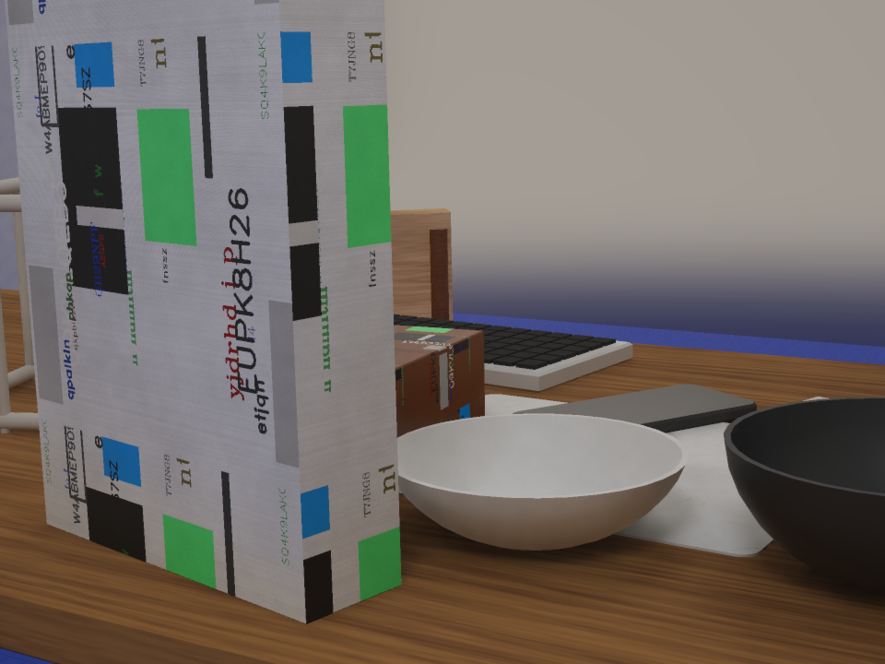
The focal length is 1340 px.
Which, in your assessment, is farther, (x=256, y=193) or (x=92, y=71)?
(x=92, y=71)

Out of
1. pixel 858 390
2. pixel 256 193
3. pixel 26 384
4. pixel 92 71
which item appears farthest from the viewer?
pixel 26 384

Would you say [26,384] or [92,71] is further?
[26,384]

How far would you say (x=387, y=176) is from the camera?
0.538 m

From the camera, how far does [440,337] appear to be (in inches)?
30.61

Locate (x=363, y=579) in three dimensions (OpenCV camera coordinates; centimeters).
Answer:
(-3.3, 10.3, 55.4)

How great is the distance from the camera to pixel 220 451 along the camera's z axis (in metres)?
0.553

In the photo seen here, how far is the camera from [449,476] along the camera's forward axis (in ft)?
2.204

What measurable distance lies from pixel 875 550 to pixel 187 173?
0.306 m

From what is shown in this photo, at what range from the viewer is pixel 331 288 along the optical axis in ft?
1.713

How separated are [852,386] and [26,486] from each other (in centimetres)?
54.1

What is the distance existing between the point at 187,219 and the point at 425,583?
184 millimetres

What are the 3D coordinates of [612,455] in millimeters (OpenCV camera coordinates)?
(86, 62, 677)

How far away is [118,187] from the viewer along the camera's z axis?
0.575 meters

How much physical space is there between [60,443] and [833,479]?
36.8 cm

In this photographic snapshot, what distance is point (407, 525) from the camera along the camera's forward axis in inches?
25.57

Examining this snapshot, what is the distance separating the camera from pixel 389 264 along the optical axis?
1.786 feet

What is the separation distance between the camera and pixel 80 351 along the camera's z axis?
24.24 inches

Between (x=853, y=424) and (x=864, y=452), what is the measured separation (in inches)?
0.55

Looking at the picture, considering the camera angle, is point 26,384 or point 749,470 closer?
point 749,470

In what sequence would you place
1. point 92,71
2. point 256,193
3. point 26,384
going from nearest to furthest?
point 256,193
point 92,71
point 26,384

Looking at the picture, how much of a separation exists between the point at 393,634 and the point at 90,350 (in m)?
0.199

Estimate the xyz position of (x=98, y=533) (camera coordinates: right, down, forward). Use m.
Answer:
(-0.162, 0.095, 0.629)
